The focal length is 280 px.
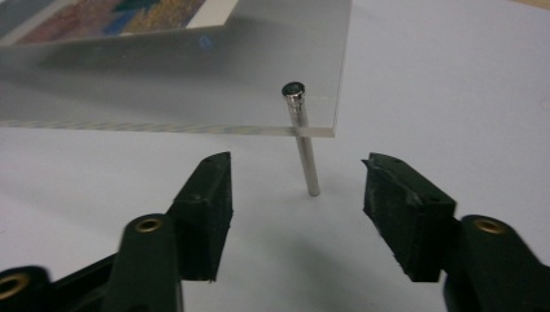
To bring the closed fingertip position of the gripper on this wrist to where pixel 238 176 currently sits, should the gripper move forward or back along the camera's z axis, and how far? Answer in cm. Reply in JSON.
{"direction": "forward", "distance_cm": 4.4}

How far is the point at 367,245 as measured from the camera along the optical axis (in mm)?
131

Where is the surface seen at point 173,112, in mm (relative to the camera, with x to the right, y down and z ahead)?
(-68, -29, 188)

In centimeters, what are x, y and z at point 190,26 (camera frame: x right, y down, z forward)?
(-4.4, -6.8, 14.7)

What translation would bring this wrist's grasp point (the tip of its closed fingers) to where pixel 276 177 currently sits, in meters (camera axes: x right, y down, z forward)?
(-0.008, 0.005, 0.043)

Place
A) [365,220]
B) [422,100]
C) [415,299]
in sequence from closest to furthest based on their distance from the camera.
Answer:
[415,299] < [365,220] < [422,100]

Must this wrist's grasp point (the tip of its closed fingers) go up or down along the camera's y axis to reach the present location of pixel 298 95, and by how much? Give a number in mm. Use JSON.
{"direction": "up", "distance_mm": 26}

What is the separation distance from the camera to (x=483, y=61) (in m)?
0.21

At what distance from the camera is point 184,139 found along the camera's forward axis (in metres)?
0.17

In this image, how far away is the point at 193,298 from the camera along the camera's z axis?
0.392 ft

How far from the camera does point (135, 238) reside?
58mm

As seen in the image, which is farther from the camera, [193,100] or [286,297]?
[193,100]

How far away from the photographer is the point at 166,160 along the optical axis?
16.4cm

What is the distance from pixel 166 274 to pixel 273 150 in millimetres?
121

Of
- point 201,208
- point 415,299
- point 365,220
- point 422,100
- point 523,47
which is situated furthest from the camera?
point 523,47

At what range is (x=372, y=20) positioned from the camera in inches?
9.88

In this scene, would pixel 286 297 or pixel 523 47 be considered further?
pixel 523 47

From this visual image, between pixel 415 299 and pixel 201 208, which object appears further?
pixel 415 299

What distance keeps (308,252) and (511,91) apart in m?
0.18

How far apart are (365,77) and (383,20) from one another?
3.35 inches

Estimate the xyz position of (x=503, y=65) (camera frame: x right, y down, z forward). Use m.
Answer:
(0.170, -0.067, 0.207)

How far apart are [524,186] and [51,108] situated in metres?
0.29

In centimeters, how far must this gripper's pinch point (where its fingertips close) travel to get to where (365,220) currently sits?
5.1

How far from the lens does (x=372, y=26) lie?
24.5 cm

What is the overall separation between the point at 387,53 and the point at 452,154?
100 millimetres

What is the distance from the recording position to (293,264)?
0.416ft
